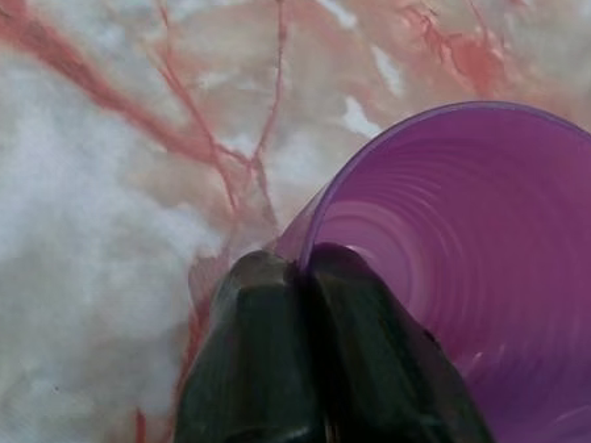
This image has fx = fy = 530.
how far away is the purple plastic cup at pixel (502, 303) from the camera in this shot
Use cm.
14.7 cm
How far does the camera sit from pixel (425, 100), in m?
0.226 m
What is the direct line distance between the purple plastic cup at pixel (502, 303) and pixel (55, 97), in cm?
15.4 cm
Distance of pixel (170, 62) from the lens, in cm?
19.0 cm
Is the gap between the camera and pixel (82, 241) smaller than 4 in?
no
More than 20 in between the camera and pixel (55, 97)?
no
